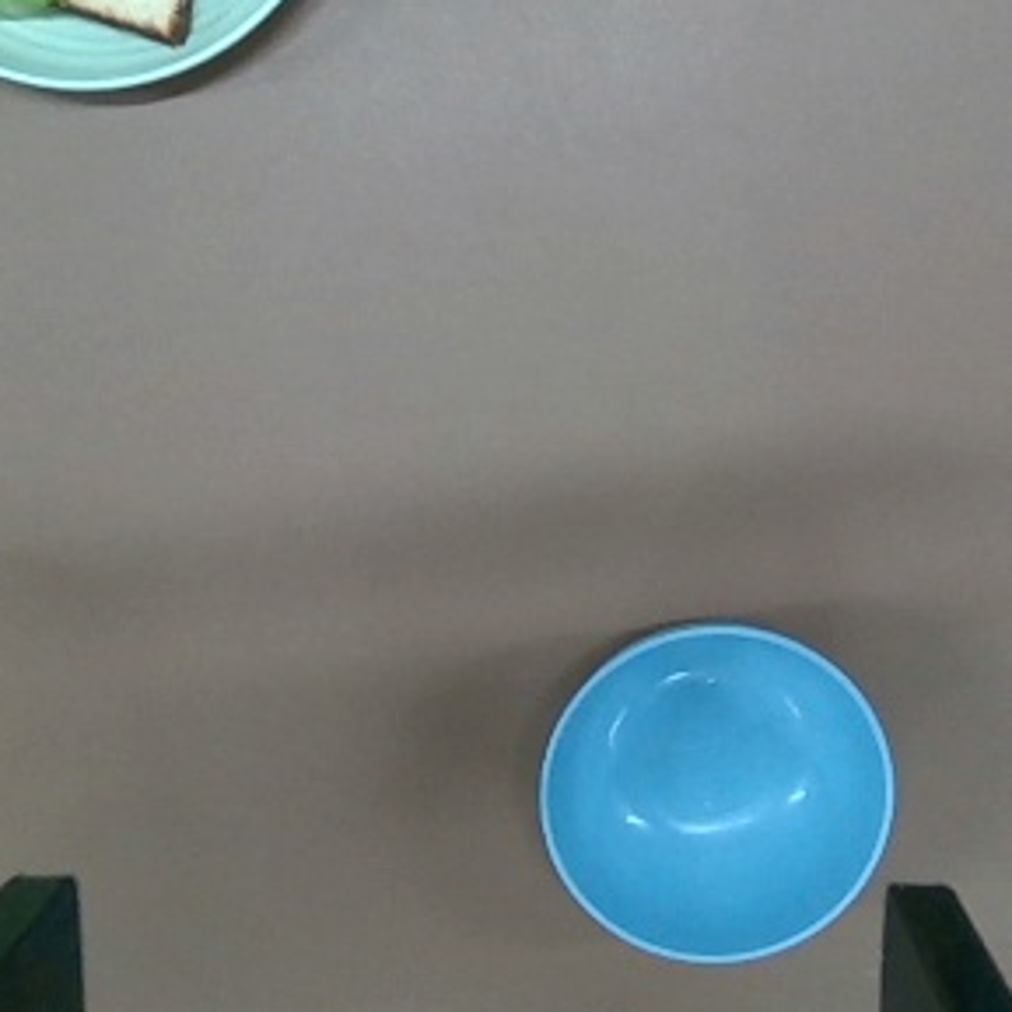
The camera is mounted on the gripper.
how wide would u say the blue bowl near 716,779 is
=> 13.4 cm
